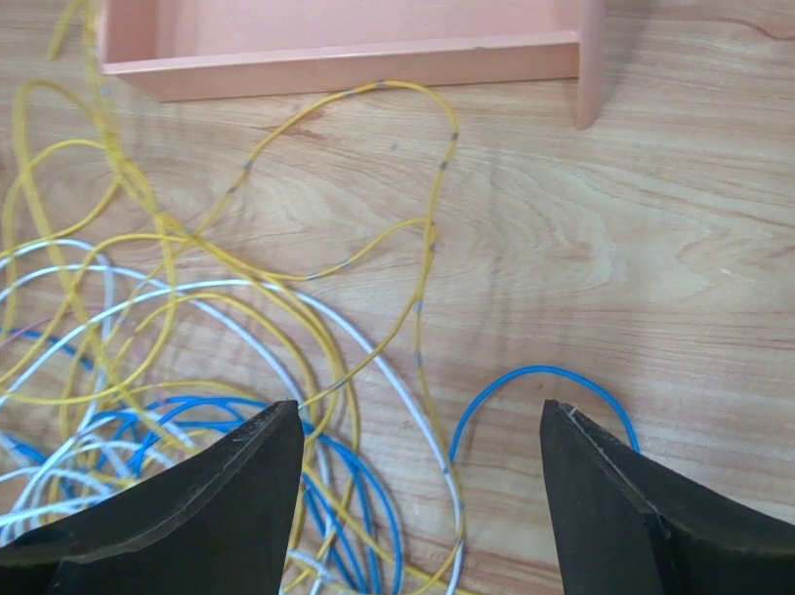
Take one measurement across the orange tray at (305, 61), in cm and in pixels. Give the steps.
Physical span ≈ 16.5 cm
Opposite edges: (103, 64), (602, 64)
Span in pixels = 602 - 103 = 499 px
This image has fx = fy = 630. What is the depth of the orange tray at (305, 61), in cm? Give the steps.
Distance from the camera = focal length · physical span / span in pixels = 630 · 16.5 / 499 = 20.8 cm
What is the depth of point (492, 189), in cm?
21.2
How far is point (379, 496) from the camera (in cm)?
21.3
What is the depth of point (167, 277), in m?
0.24
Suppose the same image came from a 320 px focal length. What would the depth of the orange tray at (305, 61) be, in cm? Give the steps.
Distance from the camera = focal length · physical span / span in pixels = 320 · 16.5 / 499 = 10.6 cm
